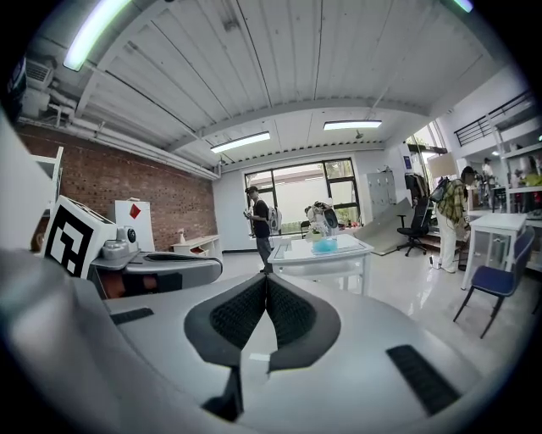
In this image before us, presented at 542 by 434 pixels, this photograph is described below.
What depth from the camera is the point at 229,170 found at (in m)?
3.942

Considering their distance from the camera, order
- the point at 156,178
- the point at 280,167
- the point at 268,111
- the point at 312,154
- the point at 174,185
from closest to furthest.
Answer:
the point at 268,111 < the point at 156,178 < the point at 174,185 < the point at 312,154 < the point at 280,167

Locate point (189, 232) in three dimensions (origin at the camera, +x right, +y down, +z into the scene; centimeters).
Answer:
(-198.7, 50.3, 291.2)

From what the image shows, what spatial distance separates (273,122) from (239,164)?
1.943 meters

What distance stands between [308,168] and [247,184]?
6.778ft

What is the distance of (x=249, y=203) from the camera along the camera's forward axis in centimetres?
416.3

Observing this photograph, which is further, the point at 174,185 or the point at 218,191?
the point at 218,191

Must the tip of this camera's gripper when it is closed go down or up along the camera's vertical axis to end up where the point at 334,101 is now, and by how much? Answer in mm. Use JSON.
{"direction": "up", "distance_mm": 1877}

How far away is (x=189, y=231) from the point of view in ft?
9.566

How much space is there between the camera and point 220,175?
3905 mm

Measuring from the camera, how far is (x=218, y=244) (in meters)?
3.321

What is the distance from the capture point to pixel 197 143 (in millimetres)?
2470

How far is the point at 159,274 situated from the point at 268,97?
2.355 metres

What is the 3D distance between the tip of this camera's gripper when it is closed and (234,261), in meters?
3.523

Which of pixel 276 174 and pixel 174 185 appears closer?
pixel 174 185

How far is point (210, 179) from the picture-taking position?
3972 millimetres

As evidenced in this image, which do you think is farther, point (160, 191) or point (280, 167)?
point (280, 167)

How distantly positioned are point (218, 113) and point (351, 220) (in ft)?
13.913

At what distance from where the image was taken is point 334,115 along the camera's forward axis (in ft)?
6.609

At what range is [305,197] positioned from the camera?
3.902 m

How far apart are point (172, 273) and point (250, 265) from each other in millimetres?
3007

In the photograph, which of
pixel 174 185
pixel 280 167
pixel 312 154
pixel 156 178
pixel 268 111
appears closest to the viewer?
pixel 268 111

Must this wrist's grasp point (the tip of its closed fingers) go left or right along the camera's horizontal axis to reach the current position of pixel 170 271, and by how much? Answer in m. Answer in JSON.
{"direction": "left", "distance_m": 0.088}

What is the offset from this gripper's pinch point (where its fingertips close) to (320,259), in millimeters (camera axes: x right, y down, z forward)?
(376, 279, 731)

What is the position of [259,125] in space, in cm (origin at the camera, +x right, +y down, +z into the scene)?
(-17.2, -173.4, 224.4)

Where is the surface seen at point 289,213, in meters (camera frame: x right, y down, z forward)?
(0.659, 0.013, 3.999)

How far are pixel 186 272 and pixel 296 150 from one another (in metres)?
3.995
